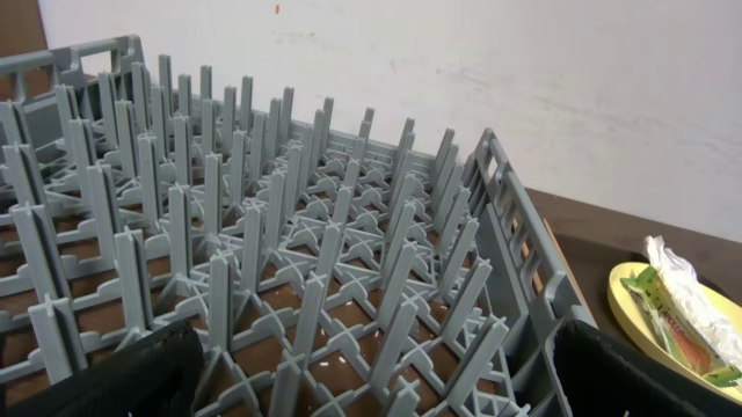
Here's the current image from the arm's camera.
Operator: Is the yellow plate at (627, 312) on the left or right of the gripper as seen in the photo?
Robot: Confirmed: right.
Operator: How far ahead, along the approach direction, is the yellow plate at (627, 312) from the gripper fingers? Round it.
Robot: 9 in along the approach axis.
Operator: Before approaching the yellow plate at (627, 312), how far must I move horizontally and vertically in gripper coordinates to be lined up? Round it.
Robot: It's 10 in to the right and 8 in down.
